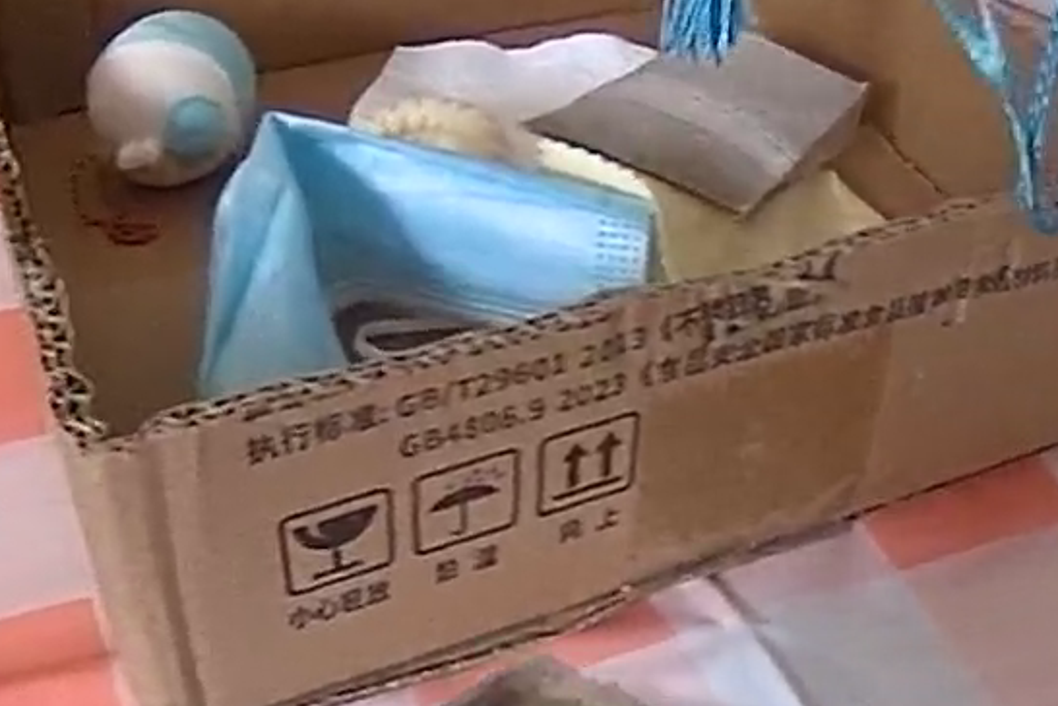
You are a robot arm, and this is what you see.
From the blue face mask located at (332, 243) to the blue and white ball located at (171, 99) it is 8 centimetres.
